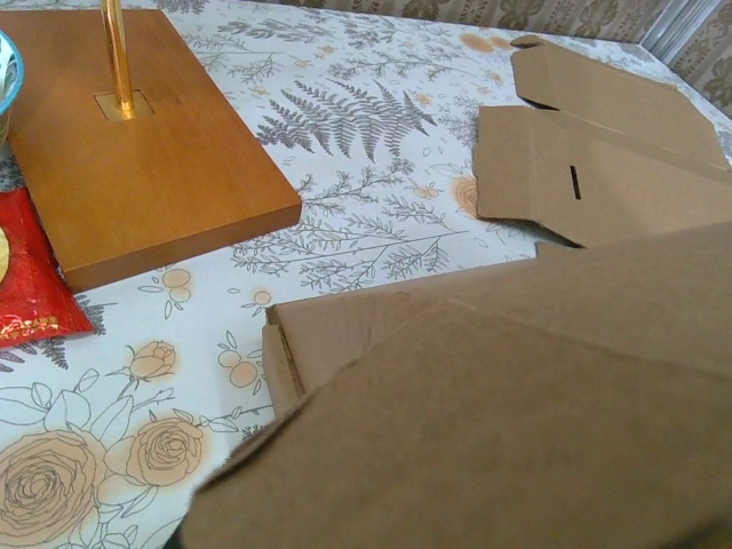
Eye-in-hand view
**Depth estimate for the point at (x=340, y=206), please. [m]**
It's 0.282 m away.

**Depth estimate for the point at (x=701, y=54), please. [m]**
It's 0.647 m away.

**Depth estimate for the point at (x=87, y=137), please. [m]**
It's 0.236 m away.

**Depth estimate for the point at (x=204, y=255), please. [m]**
It's 0.233 m away.

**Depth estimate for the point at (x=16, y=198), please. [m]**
It's 0.205 m away.

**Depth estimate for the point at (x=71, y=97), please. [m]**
It's 0.249 m away.

